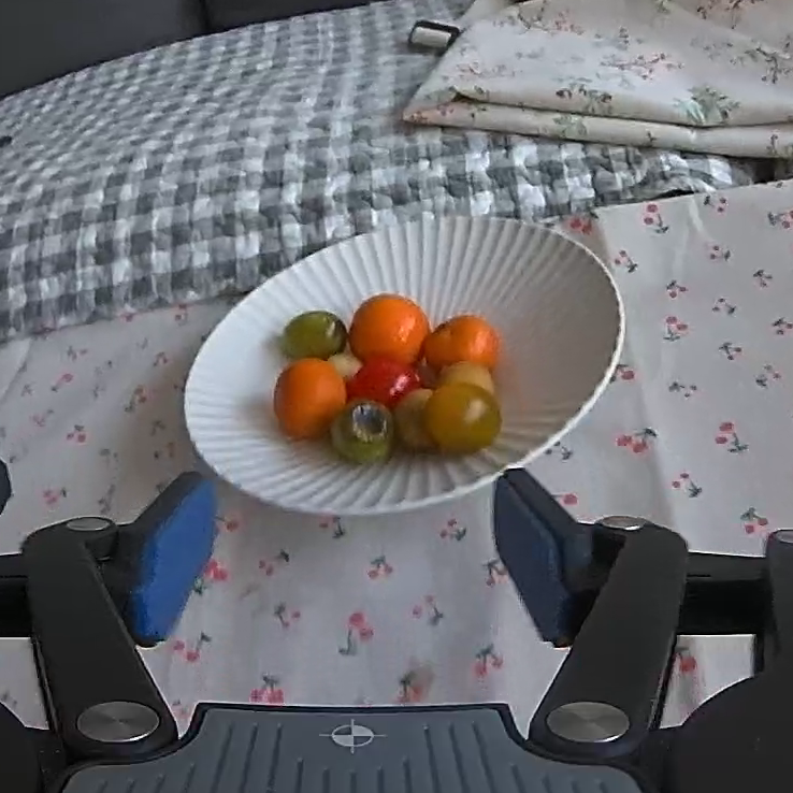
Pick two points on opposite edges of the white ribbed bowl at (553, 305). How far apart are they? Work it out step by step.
True size ≈ 20.9 cm
Edges: (191, 438), (619, 296)
Size in the image = √((619 − 191)² + (438 − 296)²) = 451 px
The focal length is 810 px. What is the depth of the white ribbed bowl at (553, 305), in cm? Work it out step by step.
Distance = focal length × true size / size in the image = 810 × 20.9 / 451 = 37.5 cm
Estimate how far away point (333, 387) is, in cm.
36.3
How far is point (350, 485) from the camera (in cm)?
33.0
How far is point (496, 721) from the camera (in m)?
0.06
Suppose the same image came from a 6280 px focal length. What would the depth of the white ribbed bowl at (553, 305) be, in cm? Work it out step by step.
Distance = focal length × true size / size in the image = 6280 × 20.9 / 451 = 291.0 cm
